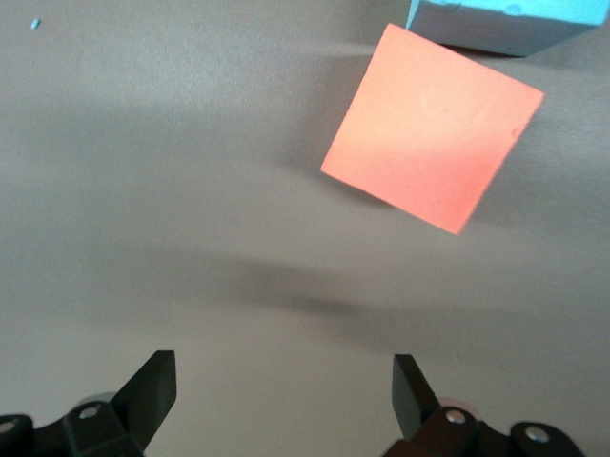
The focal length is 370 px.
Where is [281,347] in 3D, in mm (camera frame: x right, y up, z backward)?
(-17, -76, -244)

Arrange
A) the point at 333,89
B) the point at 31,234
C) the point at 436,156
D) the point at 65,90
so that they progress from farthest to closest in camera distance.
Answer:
the point at 31,234, the point at 65,90, the point at 333,89, the point at 436,156

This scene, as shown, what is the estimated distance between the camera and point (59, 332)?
26.6cm

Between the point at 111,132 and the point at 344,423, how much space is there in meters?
0.24

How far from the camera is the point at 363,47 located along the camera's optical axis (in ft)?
0.62

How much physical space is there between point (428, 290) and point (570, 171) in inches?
3.84

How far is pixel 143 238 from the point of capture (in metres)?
0.24

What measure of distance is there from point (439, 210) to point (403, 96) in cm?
4.7

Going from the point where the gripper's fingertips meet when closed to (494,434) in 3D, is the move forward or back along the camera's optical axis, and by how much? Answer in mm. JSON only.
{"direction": "back", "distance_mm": 60}

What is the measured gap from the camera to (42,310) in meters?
0.26

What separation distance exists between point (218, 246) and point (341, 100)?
0.11 metres

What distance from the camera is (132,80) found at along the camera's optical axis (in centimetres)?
21.0

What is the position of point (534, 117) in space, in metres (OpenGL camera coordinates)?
(0.115, 0.059, -0.187)

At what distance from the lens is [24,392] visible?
28.6cm

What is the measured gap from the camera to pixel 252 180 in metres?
0.22

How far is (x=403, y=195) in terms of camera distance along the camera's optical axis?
149 mm

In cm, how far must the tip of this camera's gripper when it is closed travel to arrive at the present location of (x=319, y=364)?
8.5

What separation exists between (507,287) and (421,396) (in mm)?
125

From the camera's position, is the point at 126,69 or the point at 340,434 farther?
the point at 340,434

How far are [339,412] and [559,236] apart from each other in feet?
0.57

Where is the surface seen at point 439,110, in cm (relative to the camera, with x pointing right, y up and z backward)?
(4.9, 4.6, -13.8)

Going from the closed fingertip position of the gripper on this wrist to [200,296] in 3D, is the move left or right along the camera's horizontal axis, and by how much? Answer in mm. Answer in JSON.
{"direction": "left", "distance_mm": 60}

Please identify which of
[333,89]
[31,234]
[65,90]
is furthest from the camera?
[31,234]

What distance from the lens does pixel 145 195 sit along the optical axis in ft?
0.75

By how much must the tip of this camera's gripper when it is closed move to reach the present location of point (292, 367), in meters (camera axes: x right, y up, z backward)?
(0.000, -0.029, -0.083)

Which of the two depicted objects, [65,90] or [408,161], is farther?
[65,90]

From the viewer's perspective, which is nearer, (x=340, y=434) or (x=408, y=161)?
(x=408, y=161)
